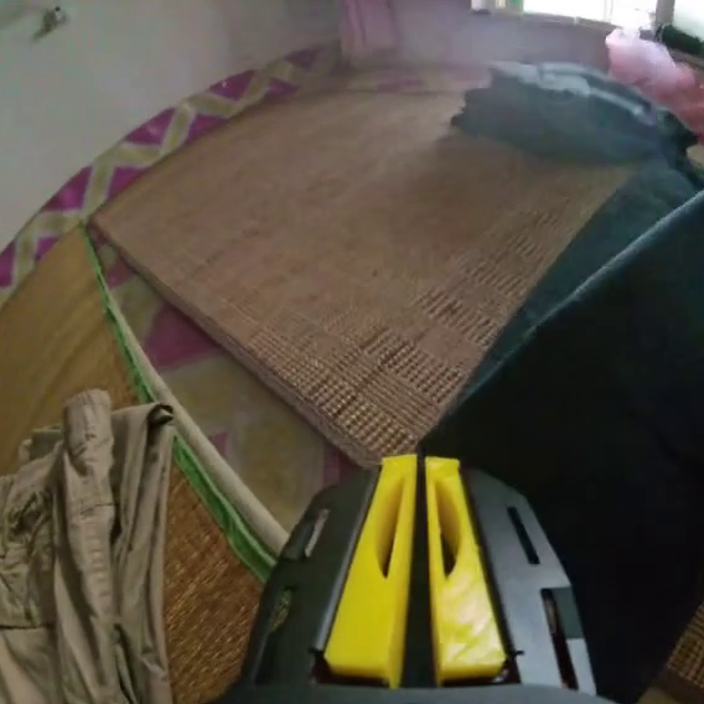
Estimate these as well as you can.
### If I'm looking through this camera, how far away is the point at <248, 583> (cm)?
22.2 cm

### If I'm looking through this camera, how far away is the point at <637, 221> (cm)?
38.0 cm

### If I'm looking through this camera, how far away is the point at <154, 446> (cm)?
30.9 cm

